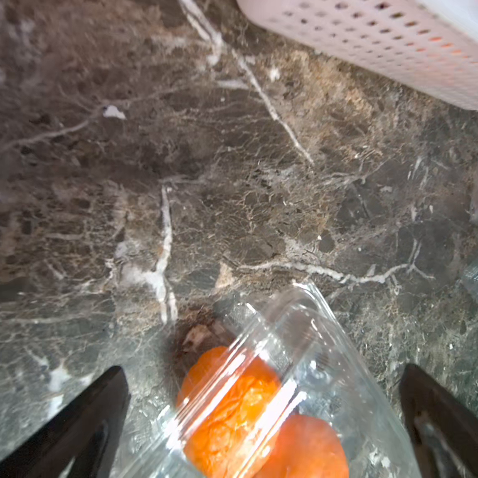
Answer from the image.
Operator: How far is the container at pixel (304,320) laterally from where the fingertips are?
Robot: 0.032 m right.
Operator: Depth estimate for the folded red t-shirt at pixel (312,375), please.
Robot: Not in the image.
